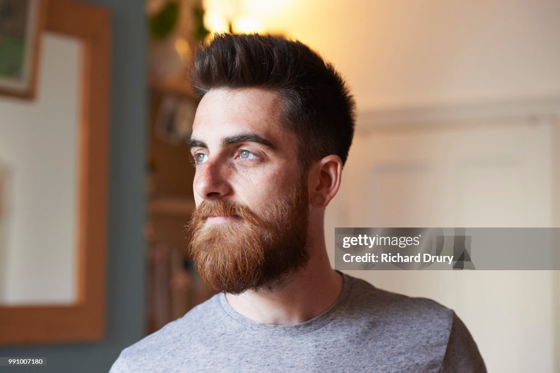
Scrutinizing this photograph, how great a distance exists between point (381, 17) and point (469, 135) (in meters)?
0.75

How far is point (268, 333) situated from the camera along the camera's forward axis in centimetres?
115

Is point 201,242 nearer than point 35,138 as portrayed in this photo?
Yes

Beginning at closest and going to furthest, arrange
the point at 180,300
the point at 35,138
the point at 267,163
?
the point at 267,163 < the point at 35,138 < the point at 180,300

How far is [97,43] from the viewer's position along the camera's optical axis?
87.8 inches

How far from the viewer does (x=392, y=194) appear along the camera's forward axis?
10.8ft

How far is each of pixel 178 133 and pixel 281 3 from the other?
3.28ft

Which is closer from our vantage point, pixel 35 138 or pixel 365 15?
pixel 35 138

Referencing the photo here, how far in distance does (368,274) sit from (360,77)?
3.29ft

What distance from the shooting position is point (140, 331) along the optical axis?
2.29 meters

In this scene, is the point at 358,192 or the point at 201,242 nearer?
the point at 201,242

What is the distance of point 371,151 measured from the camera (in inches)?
133

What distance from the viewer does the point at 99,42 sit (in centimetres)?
223

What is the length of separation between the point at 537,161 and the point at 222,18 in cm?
172

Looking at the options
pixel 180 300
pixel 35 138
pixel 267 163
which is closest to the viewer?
pixel 267 163

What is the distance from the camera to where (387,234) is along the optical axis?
144 cm

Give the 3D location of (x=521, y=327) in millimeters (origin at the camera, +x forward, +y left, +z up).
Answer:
(2949, -1073, -624)

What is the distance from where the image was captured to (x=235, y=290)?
43.9 inches

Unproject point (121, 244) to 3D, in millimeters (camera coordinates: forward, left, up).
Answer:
(2260, 540, -198)

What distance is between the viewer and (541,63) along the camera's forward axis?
2.98m

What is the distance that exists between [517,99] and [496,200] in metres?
0.47

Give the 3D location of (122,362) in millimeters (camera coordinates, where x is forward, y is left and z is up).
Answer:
(1223, 289, -324)

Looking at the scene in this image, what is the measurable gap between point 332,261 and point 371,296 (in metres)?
0.18
